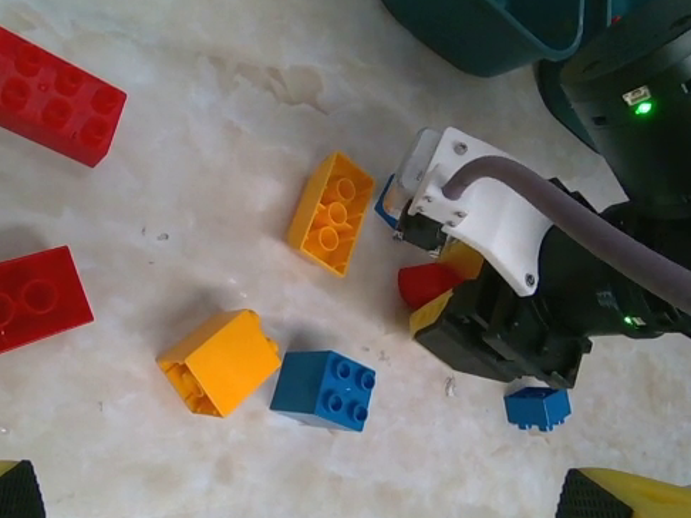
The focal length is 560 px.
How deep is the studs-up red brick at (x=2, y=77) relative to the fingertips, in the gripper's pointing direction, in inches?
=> around 6.2 in
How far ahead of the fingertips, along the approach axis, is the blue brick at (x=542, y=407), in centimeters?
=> around 23.8 cm
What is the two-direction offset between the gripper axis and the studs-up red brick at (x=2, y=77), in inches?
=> left: 4.5 in, up: 2.0 in
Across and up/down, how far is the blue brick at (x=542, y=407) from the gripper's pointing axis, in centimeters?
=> right: 16.7 cm, down: 16.8 cm
